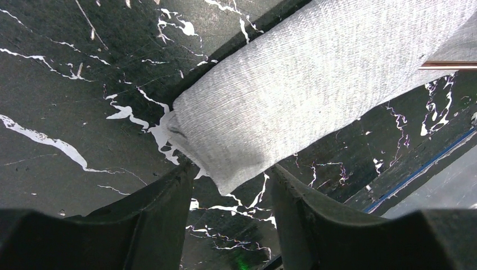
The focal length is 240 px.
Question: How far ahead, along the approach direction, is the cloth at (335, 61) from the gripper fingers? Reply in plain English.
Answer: The forward distance from the fingertips along the gripper's pointing direction to the cloth at (335, 61) is 3.3 cm.

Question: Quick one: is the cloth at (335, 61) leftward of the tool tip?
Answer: No

